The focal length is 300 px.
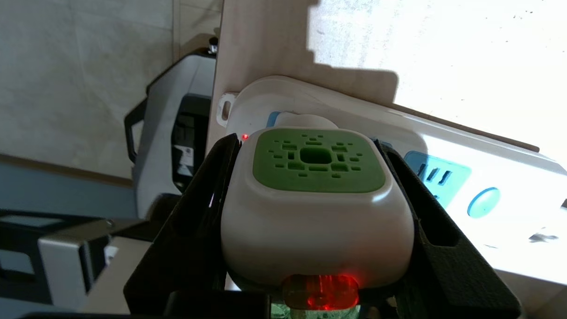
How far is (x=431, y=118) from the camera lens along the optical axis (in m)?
0.170

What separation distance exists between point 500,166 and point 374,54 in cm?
8.4

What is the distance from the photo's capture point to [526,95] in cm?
15.9

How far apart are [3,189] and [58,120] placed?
363 mm

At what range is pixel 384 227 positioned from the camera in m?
0.073

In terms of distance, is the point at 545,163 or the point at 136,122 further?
the point at 136,122

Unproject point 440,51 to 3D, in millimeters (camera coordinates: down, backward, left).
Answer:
(-54, -151, -79)

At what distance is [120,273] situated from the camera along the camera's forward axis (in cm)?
36.2

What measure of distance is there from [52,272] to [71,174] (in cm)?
103.0

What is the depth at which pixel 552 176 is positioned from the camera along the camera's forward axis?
0.155 metres

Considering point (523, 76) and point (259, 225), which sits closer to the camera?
point (259, 225)

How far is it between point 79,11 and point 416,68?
1158mm

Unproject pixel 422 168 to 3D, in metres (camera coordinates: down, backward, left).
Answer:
(0.004, -0.151, -0.069)

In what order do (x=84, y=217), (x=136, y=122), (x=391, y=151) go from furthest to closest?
(x=136, y=122) → (x=84, y=217) → (x=391, y=151)

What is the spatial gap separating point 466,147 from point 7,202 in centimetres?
155.1

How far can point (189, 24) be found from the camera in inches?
37.88

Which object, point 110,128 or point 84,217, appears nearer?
point 84,217

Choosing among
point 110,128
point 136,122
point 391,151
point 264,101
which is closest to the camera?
point 391,151

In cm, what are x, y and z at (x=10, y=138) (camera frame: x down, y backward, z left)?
(-8.6, -123.8, 114.5)

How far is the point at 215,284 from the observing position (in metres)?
0.073

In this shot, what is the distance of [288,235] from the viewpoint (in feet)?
0.232

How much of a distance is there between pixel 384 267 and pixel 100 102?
1.294m

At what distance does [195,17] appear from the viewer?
37.44 inches
